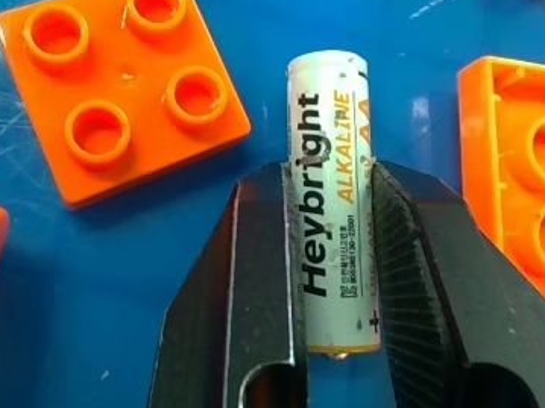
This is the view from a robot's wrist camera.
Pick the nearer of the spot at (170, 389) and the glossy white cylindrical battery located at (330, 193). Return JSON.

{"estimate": "spot at (170, 389)"}

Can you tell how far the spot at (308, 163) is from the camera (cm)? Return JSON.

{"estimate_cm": 10.0}

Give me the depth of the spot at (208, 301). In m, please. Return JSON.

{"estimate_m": 0.070}

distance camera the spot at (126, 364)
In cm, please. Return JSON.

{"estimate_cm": 10.1}

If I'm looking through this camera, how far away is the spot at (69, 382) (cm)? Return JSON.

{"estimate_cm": 9.8}

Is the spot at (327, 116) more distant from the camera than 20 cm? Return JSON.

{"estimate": false}

